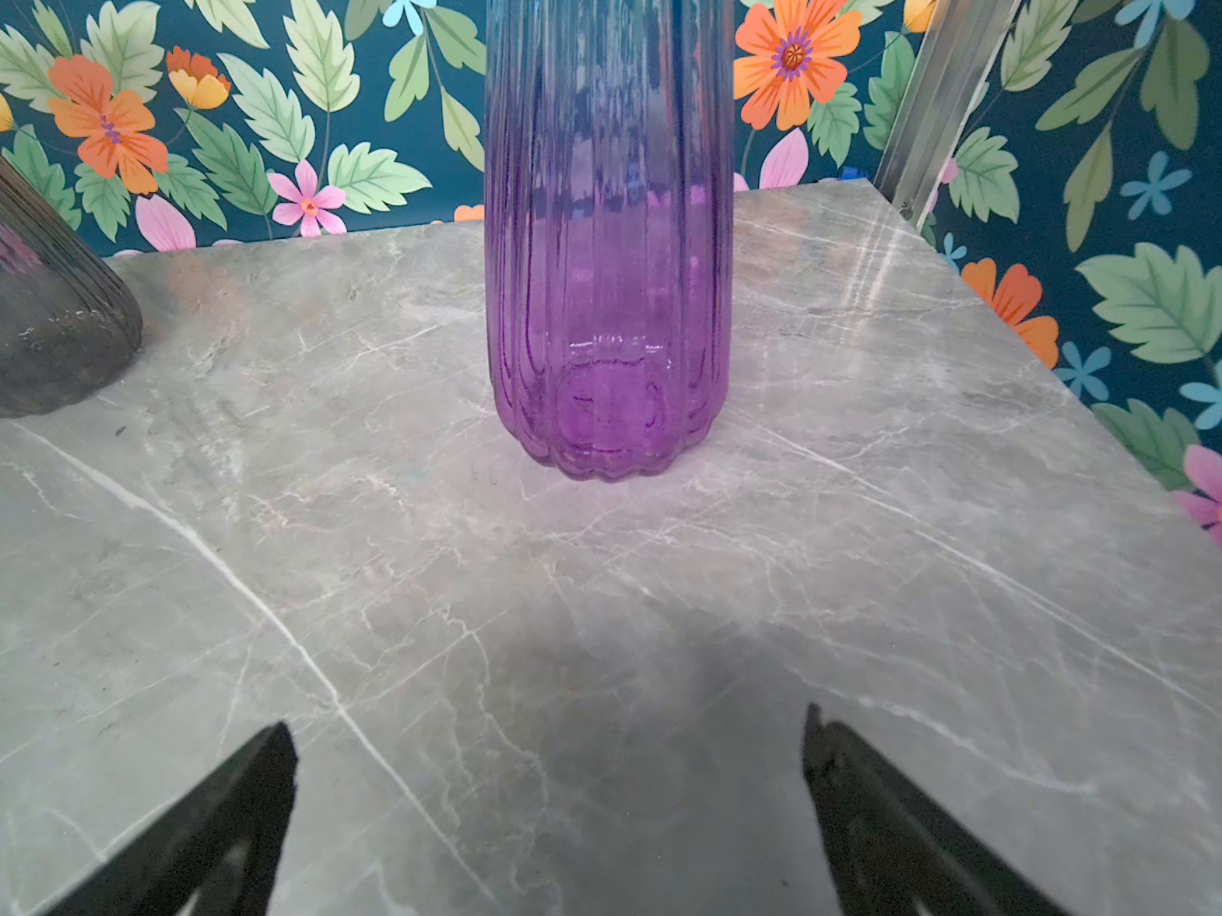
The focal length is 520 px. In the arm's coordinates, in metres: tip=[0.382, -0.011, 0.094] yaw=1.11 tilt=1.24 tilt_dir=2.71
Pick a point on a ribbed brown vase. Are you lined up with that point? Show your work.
Ribbed brown vase: pixel (4, 309)
Spot straight below the gripper: (565, 849)
Offset right in the picture: about -0.275 m
Offset up in the picture: about 0.202 m
Picture right, in the arm's axes = (cos(yaw), sin(yaw)) = (cos(1.11), sin(1.11)) = (0.445, 0.896)
Picture up, in the arm's axes = (-sin(yaw), cos(yaw)) = (-0.896, 0.445)
Move = offset right * picture right + offset up * picture up = -0.275 * (0.445, 0.896) + 0.202 * (-0.896, 0.445) = (-0.303, -0.157) m
New position = tip + move = (0.382, -0.011) + (-0.303, -0.157) = (0.079, -0.168) m
Length of the move = sqrt((-0.303)^2 + (-0.157)^2) = 0.341 m
Lined up (within 0.02 m)? 0.341 >= 0.02, so no
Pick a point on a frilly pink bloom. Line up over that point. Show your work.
Frilly pink bloom: pixel (305, 205)
Spot straight below the gripper: (565, 849)
Offset right in the picture: about -0.191 m
Offset up in the picture: about 0.384 m
Picture right, in the arm's axes = (cos(yaw), sin(yaw)) = (cos(1.11), sin(1.11)) = (0.445, 0.896)
Picture up, in the arm's axes = (-sin(yaw), cos(yaw)) = (-0.896, 0.445)
Move = offset right * picture right + offset up * picture up = -0.191 * (0.445, 0.896) + 0.384 * (-0.896, 0.445) = (-0.429, 0.000) m
New position = tip + move = (0.382, -0.011) + (-0.429, 0.000) = (-0.047, -0.011) m
Length of the move = sqrt((-0.429)^2 + 0.000^2) = 0.429 m
Lined up to begin with (within 0.02 m)? 0.429 >= 0.02, so no
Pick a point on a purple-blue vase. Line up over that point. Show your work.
Purple-blue vase: pixel (611, 75)
Spot straight below the gripper: (565, 849)
Offset right in the picture: about 0.025 m
Offset up in the picture: about 0.139 m
Picture right, in the arm's axes = (cos(yaw), sin(yaw)) = (cos(1.11), sin(1.11)) = (0.445, 0.896)
Picture up, in the arm's axes = (-sin(yaw), cos(yaw)) = (-0.896, 0.445)
Move = offset right * picture right + offset up * picture up = 0.025 * (0.445, 0.896) + 0.139 * (-0.896, 0.445) = (-0.113, 0.084) m
New position = tip + move = (0.382, -0.011) + (-0.113, 0.084) = (0.269, 0.073) m
Length of the move = sqrt((-0.113)^2 + 0.084^2) = 0.141 m
Lined up to begin with (within 0.02 m)? 0.141 >= 0.02, so no
